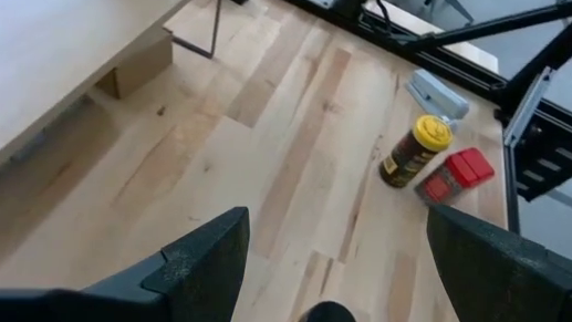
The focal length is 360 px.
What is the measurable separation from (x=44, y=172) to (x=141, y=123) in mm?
115

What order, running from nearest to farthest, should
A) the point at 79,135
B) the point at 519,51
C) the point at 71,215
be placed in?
the point at 71,215, the point at 79,135, the point at 519,51

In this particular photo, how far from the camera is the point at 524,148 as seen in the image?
0.741 m

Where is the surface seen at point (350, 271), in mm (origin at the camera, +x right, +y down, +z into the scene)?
(76, 130, 418)

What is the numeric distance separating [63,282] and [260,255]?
0.188 metres

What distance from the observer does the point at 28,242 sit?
1.139 ft

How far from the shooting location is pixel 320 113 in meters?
0.549

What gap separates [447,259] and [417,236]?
40.8 centimetres

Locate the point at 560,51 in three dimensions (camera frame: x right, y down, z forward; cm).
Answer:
(46.9, -18.7, 58.4)

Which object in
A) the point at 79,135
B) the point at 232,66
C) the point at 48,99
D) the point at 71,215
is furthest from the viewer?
the point at 232,66

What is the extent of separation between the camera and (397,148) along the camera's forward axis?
0.473m

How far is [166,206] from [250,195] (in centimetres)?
9.7

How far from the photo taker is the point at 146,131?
1.474 ft

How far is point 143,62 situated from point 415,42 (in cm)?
49.3

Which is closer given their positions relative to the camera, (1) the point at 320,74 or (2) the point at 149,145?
(2) the point at 149,145

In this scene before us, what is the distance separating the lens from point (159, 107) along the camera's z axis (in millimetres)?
474

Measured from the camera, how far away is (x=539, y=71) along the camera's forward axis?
2.035 ft

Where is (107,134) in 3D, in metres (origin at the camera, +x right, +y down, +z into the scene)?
(-0.211, -0.032, 0.433)

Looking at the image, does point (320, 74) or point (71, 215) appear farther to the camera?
point (320, 74)

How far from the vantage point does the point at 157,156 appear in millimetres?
434

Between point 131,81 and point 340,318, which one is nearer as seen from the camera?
point 340,318

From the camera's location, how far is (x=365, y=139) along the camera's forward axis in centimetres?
54.3

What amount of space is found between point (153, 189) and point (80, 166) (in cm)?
8.2
